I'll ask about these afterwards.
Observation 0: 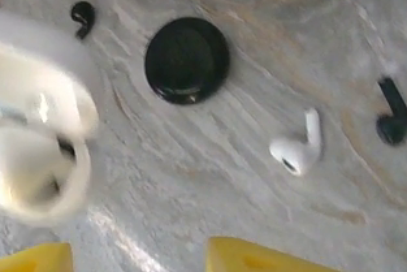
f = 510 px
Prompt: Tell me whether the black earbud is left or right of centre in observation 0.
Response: right

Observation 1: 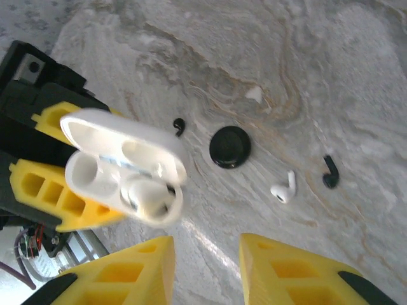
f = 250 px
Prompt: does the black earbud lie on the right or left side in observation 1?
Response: right

